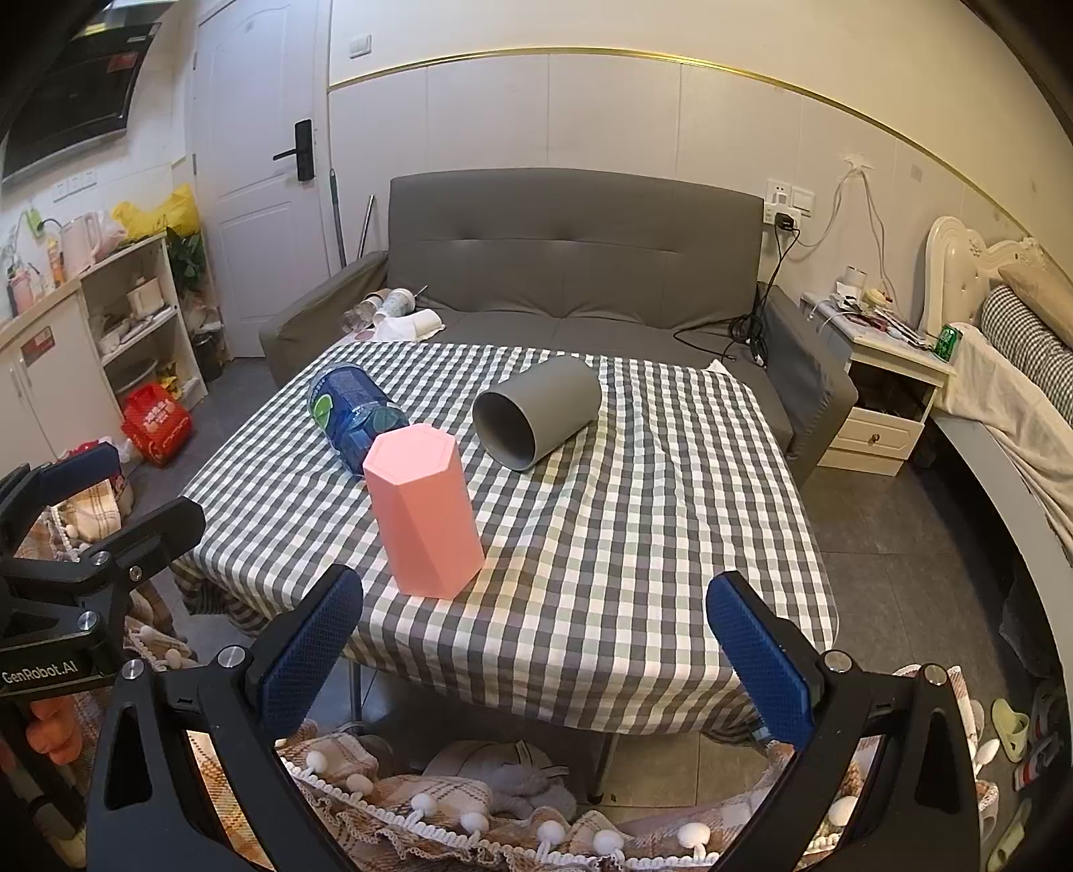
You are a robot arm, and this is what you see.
### If the image were mirrored left-to-right, which side would the pink hexagonal cup at 415,479 be on relative to the nightstand at 877,416, right or left?
Right

### Suppose the blue bottle at 352,410 was accidentally set down in the nightstand at 877,416's spot. To return it, should it go right or left in this view?
Left

### Which piece, left or right, would the grey cup at 530,413 land in if the picture were sliced top to bottom at a point between the blue bottle at 352,410 and the grey cup at 530,413?
Right

